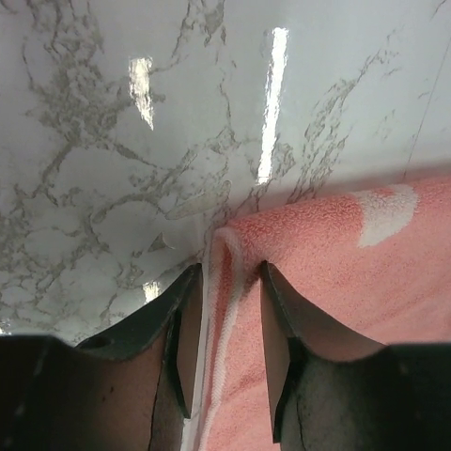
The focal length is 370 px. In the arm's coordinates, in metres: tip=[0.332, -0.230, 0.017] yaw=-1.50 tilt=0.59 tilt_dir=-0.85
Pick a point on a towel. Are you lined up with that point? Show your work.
Towel: at (398, 260)
Going straight down, the gripper lands at: (229, 272)
Gap right in the picture: about 0.102 m
Gap up in the picture: about -0.026 m, ignoring height (the point only appears above the landing spot because of the viewpoint)
Picture right, in the arm's axes = (cos(yaw), sin(yaw)) = (cos(-1.50), sin(-1.50)) = (0.071, -0.997)
Picture up, in the arm's axes = (-sin(yaw), cos(yaw)) = (0.997, 0.071)
Move = gap right * picture right + gap up * picture up = 0.102 * (0.071, -0.997) + (-0.026) * (0.997, 0.071) = (-0.019, -0.104) m
Target = tip + move = (0.332, -0.230) + (-0.019, -0.104) = (0.313, -0.334) m
Distance to move = sqrt((-0.019)^2 + (-0.104)^2) = 0.106 m
Lined up (within 0.02 m)? 0.106 >= 0.02, so no
